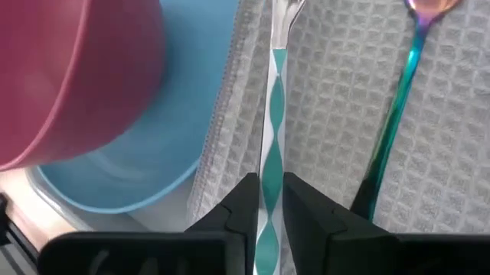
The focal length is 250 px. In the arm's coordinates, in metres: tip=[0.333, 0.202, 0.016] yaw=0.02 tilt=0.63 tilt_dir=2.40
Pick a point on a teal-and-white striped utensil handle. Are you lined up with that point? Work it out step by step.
Teal-and-white striped utensil handle: pixel (272, 114)
Spot straight below the gripper: (269, 181)
Offset right in the image ~ 0.005 m
Offset up in the image ~ 0.028 m
Image right, in the arm's axes = (cos(yaw), sin(yaw)) = (cos(0.02), sin(0.02)) = (1.000, 0.020)
Image up, in the arm's axes = (-sin(yaw), cos(yaw)) = (-0.020, 1.000)
Move = offset right * image right + offset up * image up = 0.005 * (1.000, 0.020) + 0.028 * (-0.020, 1.000) = (0.004, 0.028) m
Goal = tip + move = (0.333, 0.202) + (0.004, 0.028) = (0.337, 0.230) m
Distance to move = sqrt(0.004**2 + 0.028**2) = 0.028 m
Lined up (within 0.02 m)? 0.028 >= 0.02, so no
